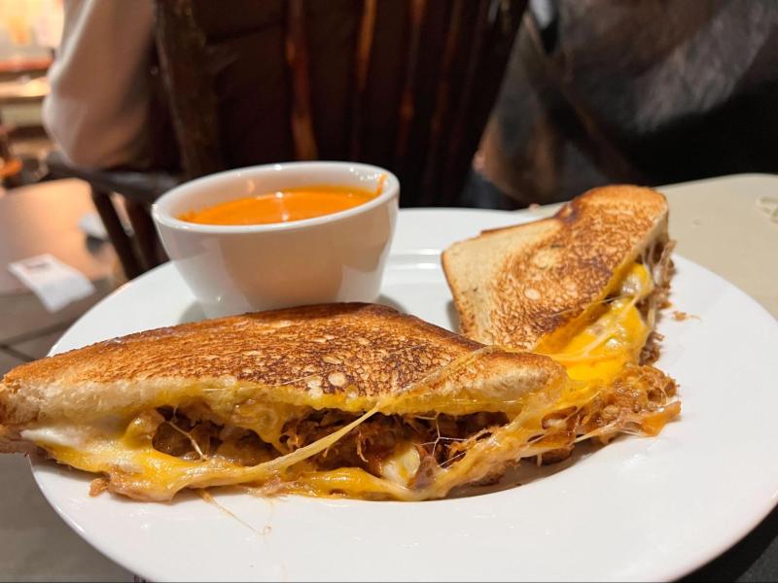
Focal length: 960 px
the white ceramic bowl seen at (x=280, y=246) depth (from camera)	14 in
